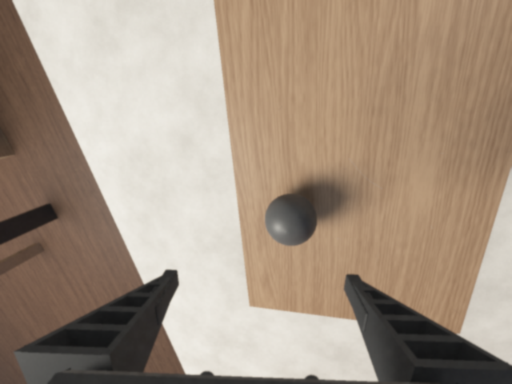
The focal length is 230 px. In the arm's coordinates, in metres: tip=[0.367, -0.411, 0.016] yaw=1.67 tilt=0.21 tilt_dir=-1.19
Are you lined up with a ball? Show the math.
Ball: pixel (290, 219)
Where the gripper would land: (281, 212)
Gap right in the image ≈ 0.010 m
Gap up in the image ≈ -0.004 m
Image right, in the arm's axes = (cos(yaw), sin(yaw)) = (cos(1.67), sin(1.67)) = (-0.099, 0.995)
Image up, in the arm's axes = (-sin(yaw), cos(yaw)) = (-0.995, -0.099)
Move = gap right · image right + gap up · image up = 0.010 · (-0.099, 0.995) + (-0.004) · (-0.995, -0.099) = (0.003, 0.010) m
Goal = tip + move = (0.367, -0.411) + (0.003, 0.010) = (0.370, -0.401) m
Length of the move = √(0.003² + 0.010²) = 0.010 m
Lined up (within 0.02 m)? 0.010 < 0.02, so yes
